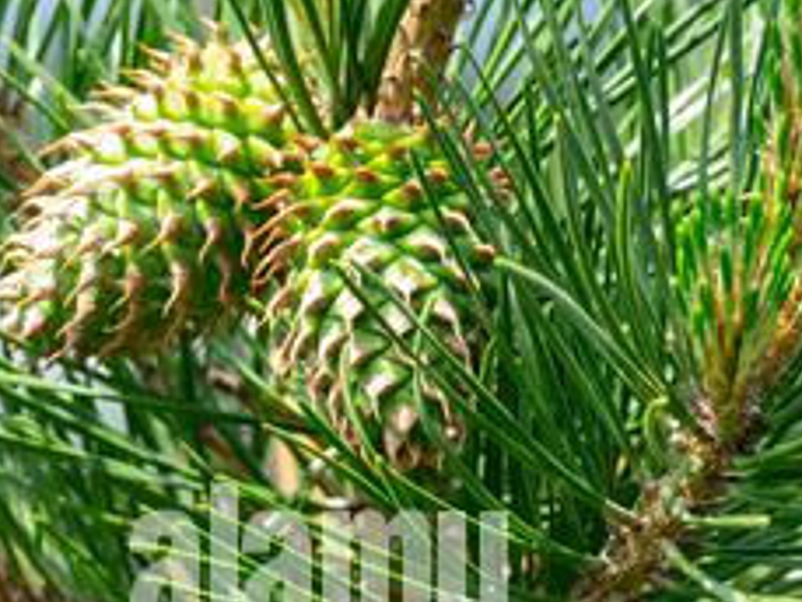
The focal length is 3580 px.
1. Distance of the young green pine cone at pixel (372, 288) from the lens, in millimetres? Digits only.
552
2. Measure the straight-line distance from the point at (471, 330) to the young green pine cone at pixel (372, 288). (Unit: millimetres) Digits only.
24
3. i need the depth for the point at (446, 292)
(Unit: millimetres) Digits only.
559
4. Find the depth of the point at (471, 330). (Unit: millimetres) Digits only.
569
